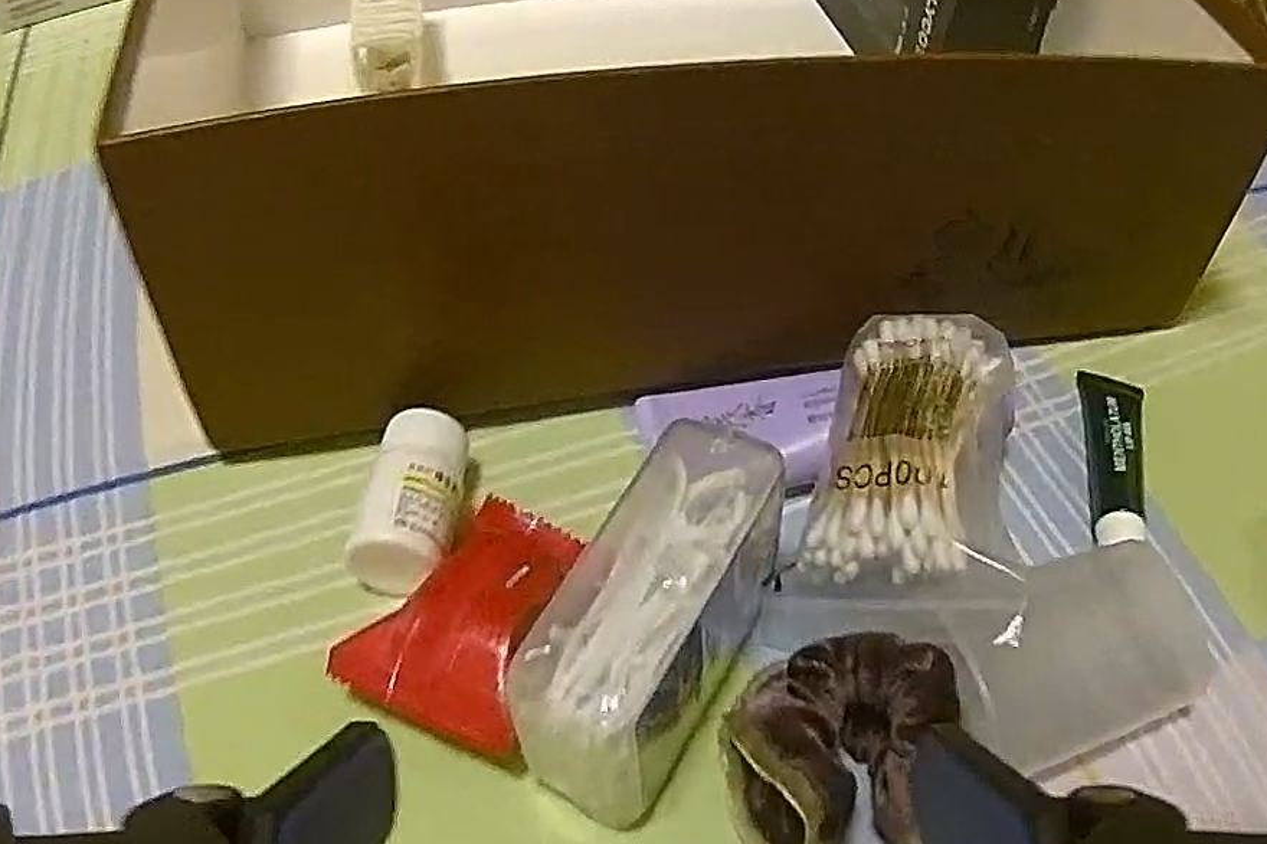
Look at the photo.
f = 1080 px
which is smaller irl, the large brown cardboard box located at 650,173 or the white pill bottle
The white pill bottle
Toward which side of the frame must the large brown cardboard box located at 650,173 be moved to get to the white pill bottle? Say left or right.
Left
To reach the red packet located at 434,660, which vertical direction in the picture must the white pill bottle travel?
Down
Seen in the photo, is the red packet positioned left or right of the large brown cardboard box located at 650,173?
Left
